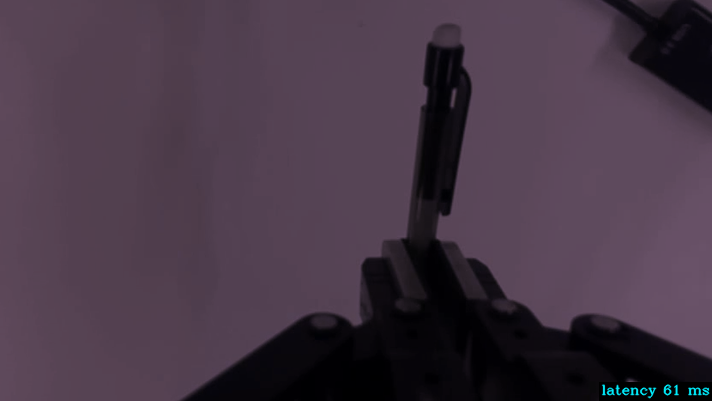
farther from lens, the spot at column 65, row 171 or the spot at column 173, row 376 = The spot at column 173, row 376
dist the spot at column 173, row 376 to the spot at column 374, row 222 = 152 mm
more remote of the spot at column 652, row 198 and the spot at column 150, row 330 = The spot at column 150, row 330
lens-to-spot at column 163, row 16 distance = 244 mm
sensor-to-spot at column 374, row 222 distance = 281 mm
